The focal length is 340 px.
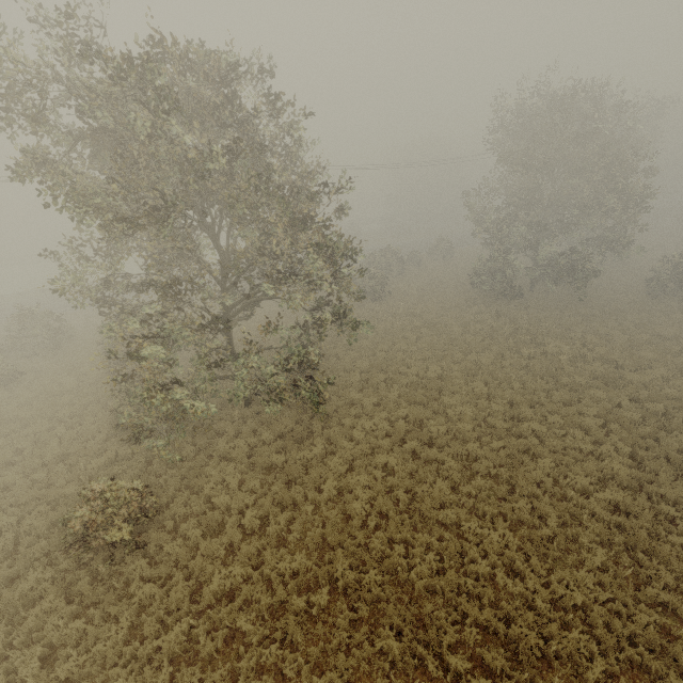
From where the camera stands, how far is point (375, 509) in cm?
1134

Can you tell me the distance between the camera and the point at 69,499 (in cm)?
1155

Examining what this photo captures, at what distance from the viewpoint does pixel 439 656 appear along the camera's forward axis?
25.6 ft

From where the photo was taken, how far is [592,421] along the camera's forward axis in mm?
13969

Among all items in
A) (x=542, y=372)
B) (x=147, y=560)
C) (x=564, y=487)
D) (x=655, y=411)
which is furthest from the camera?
(x=542, y=372)

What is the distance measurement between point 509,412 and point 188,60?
54.9 ft

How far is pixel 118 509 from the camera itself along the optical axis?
9875 millimetres

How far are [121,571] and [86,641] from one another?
1.81 m

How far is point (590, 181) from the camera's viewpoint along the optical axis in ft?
73.0

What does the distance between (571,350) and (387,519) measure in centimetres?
1490

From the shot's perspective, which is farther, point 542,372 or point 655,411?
point 542,372

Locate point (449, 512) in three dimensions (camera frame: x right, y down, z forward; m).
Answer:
(3.34, 5.27, 10.52)

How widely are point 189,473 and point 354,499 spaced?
6246 millimetres

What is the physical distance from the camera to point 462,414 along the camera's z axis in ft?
49.1

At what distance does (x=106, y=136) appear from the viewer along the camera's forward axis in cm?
965

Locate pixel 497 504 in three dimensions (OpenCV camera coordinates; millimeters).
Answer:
(5097, 5305, 11133)

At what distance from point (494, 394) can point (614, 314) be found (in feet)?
47.1

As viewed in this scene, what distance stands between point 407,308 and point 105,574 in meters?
23.0

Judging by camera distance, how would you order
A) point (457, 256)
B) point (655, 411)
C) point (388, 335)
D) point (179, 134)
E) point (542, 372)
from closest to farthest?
point (179, 134), point (655, 411), point (542, 372), point (388, 335), point (457, 256)

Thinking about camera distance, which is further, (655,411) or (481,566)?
(655,411)

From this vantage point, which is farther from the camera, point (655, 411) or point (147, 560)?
point (655, 411)
